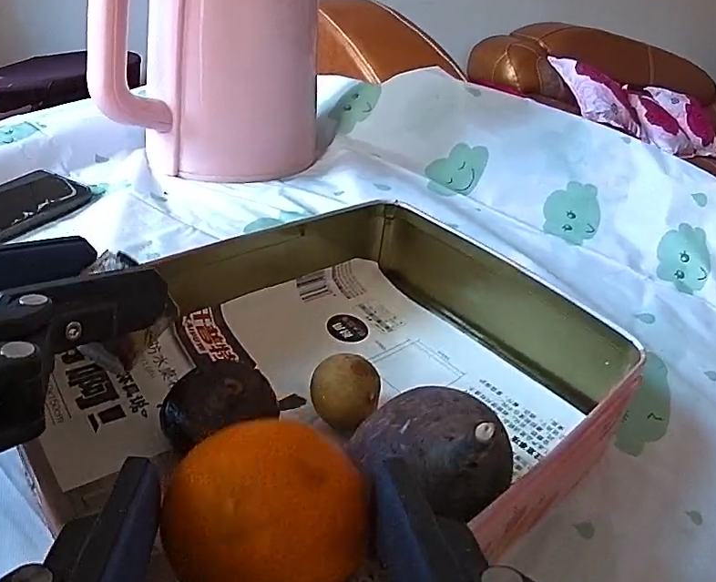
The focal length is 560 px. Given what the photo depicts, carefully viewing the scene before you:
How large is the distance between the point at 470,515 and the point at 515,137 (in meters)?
0.356

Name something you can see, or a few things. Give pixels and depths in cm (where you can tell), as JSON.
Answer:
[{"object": "tin", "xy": [573, 298]}, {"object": "orange", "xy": [264, 515], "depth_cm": 9.9}, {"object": "purple fruit", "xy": [437, 439], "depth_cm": 14.2}, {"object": "small tan fruit", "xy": [343, 389], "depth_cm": 19.3}, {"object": "dark fruit", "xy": [218, 406], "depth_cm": 17.2}]

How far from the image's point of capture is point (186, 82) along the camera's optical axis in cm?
35.7

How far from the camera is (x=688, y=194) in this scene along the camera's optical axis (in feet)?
1.218

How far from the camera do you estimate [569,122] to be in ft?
1.420

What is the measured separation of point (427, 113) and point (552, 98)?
219.2cm

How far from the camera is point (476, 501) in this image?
0.136 metres

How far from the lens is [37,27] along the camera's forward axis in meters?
1.778

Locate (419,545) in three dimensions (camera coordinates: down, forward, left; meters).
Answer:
(0.042, 0.086, -0.011)

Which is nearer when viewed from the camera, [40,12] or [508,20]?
[40,12]

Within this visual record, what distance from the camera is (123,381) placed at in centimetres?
20.0

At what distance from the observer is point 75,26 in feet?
6.071

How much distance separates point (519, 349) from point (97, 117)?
38.3 centimetres

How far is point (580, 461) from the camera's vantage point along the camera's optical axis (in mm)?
173

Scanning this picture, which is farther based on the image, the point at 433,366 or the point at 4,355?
the point at 433,366

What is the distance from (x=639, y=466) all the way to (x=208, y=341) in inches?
7.48

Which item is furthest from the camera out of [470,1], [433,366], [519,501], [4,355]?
[470,1]

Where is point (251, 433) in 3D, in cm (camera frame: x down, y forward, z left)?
(3.0, 11.3, 2.2)
